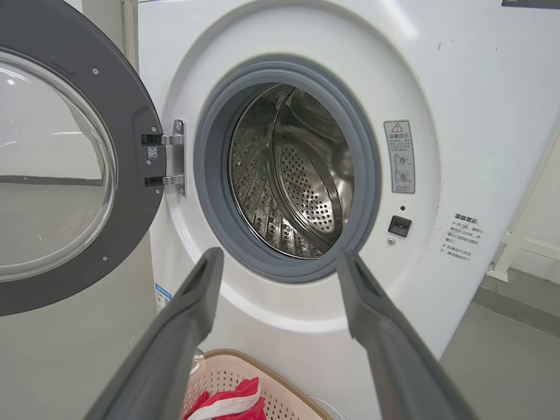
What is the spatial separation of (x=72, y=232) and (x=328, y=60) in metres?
0.45

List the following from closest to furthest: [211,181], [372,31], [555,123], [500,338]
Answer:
[555,123] → [372,31] → [211,181] → [500,338]

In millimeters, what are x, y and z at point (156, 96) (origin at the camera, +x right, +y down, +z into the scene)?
(-225, -205, 524)

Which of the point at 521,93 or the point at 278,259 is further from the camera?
the point at 278,259

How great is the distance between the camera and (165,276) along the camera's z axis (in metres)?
0.65

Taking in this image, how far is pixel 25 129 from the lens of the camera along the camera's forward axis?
371mm

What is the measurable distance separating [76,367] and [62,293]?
272 mm

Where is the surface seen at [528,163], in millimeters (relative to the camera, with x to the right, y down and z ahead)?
(220, -41, 256)

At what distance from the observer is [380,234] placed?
1.189 ft

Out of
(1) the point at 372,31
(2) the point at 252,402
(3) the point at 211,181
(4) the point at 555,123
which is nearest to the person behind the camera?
(4) the point at 555,123

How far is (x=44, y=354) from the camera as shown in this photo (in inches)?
23.97

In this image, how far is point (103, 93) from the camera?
1.367 ft

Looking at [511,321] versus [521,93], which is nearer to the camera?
[521,93]

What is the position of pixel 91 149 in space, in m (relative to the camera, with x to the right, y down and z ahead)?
(-0.284, -0.091, 0.424)

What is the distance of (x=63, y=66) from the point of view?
0.38m

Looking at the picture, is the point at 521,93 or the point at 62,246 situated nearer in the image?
the point at 521,93

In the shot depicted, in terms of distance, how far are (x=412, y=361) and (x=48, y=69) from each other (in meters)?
0.50

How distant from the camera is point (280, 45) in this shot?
1.248ft

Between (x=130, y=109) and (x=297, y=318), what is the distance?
1.407 feet

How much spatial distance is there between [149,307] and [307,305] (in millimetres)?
569

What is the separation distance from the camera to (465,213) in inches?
11.45

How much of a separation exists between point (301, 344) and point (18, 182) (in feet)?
1.59

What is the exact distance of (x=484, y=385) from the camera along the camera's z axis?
690 millimetres
